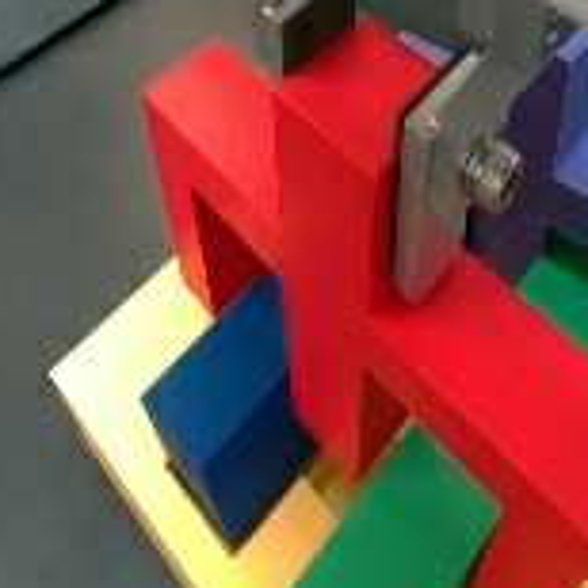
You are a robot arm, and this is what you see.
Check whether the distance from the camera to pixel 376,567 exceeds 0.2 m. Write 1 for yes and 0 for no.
0
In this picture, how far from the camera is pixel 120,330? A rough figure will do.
Looks like 0.25 m.
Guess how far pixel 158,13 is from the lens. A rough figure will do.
Estimated at 0.46 m.
